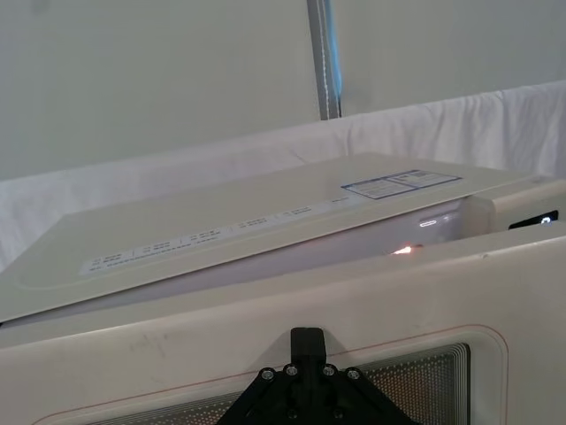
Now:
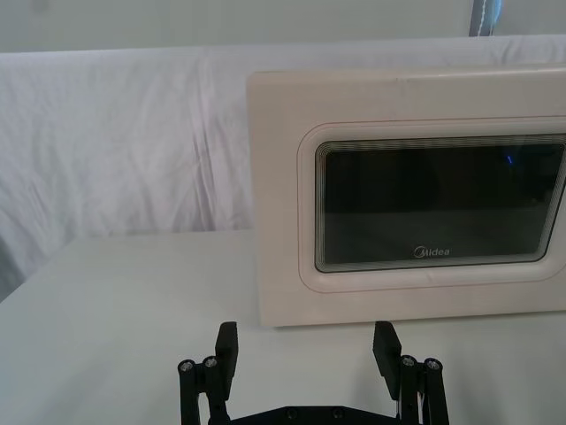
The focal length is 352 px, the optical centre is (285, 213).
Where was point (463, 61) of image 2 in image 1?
[311, 149]
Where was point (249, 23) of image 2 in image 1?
[78, 126]
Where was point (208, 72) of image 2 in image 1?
[6, 214]
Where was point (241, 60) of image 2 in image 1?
[51, 192]
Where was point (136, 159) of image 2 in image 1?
out of view
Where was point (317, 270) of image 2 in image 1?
out of view
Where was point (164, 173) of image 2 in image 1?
out of view
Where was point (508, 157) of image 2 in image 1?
hidden
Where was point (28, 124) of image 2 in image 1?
out of view
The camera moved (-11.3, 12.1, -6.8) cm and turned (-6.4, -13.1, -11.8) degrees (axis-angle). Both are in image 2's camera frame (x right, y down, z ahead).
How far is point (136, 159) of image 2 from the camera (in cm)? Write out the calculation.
Match in image 1: out of view, so can't triangulate
Estimated depth ≈ 63.5 cm
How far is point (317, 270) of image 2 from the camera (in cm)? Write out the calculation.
Match in image 1: out of view, so can't triangulate
Estimated depth ≈ 33.3 cm
